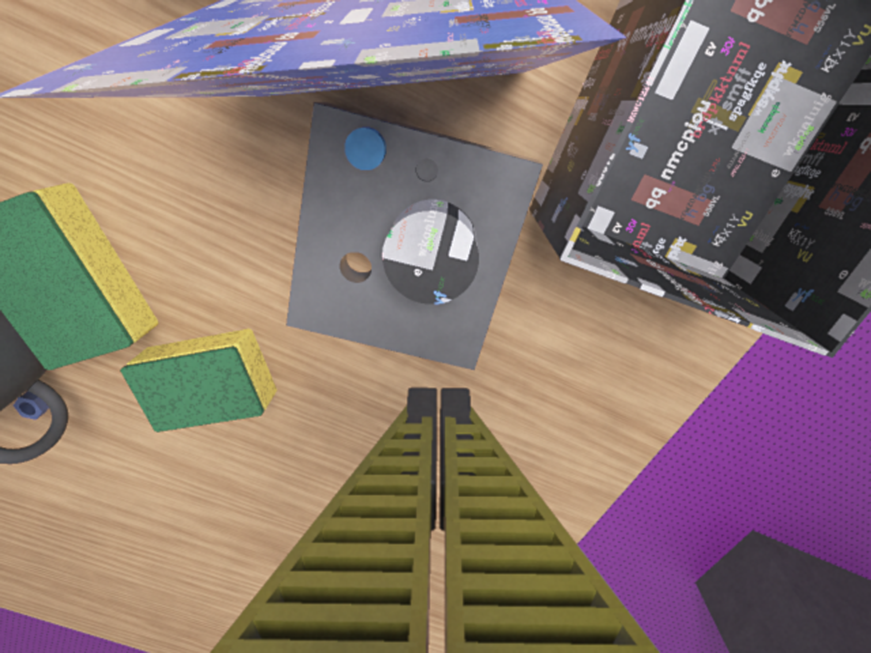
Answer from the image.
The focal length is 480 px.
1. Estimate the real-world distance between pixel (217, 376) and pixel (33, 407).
7 inches.
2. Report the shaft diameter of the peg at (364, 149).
1 inch.
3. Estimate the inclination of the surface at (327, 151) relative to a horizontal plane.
0 degrees.
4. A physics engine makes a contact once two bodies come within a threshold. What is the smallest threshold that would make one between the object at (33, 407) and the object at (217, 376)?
4 inches.
